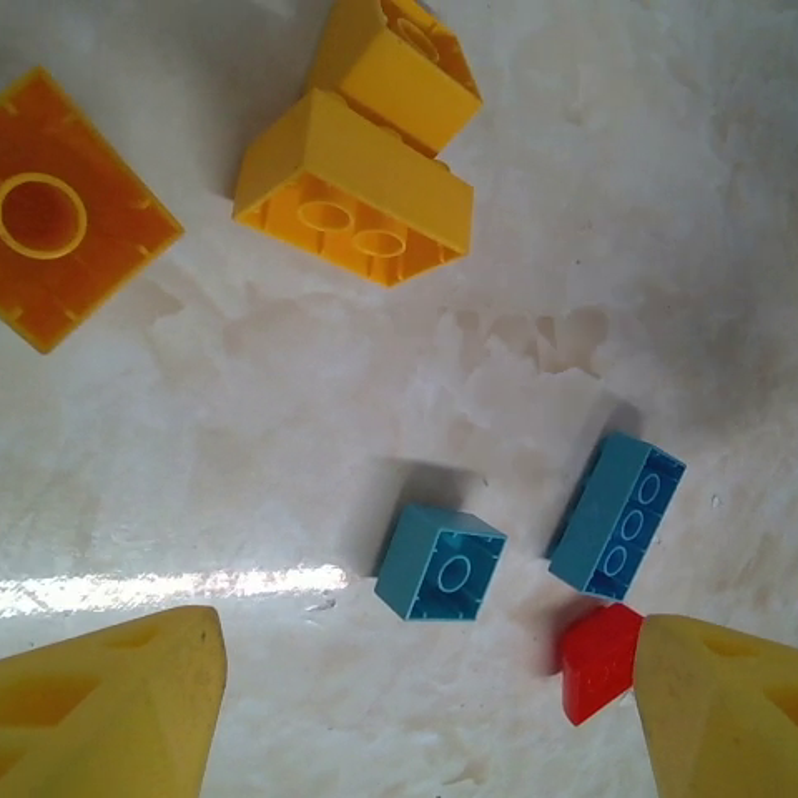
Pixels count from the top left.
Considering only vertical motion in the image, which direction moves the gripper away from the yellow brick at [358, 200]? down
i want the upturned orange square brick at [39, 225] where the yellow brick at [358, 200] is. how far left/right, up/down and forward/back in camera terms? right by 1.9 inches / up by 0.6 inches / forward by 1.3 inches
